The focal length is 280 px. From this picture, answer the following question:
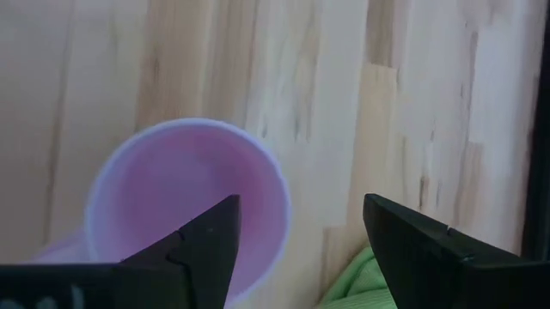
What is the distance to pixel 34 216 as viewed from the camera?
0.586ft

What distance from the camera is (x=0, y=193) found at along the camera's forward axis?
17.3cm

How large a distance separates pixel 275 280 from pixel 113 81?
192 mm

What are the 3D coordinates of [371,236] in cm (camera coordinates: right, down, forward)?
(3.4, 2.8, 9.8)

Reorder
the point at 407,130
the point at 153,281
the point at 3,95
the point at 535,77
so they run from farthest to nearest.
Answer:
the point at 535,77, the point at 407,130, the point at 3,95, the point at 153,281

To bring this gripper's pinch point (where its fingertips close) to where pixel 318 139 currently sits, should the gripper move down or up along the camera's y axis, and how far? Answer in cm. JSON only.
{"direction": "up", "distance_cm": 3.2}

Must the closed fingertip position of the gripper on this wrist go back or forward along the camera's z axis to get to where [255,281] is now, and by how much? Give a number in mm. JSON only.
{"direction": "forward", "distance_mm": 24}

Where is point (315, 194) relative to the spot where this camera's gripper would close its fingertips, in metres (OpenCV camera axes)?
(0.023, 0.014, 0.126)

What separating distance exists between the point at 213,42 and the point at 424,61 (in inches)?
7.80

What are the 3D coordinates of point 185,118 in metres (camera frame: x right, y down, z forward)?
(-0.066, -0.027, 0.204)

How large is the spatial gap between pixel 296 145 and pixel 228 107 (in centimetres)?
6.3

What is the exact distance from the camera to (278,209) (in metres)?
0.144

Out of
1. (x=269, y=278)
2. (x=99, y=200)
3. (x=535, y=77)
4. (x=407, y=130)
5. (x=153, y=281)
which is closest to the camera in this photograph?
(x=153, y=281)

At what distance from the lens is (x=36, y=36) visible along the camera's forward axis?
0.177 m

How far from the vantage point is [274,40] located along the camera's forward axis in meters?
0.222

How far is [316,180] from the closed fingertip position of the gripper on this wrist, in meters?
0.128

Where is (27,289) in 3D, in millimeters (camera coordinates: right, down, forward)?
(-32, 17, 36)

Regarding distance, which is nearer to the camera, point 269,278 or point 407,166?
point 269,278

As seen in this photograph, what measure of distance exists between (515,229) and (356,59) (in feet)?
0.865

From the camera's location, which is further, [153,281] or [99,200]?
[99,200]

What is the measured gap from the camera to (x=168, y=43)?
0.655 feet

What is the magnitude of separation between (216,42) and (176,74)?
0.038 m

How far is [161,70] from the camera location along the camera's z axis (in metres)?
0.199

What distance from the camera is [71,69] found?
0.183 m

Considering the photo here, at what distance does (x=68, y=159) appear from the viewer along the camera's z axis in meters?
0.183

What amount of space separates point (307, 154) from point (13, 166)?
7.91 inches

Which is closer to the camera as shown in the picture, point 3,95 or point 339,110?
point 3,95
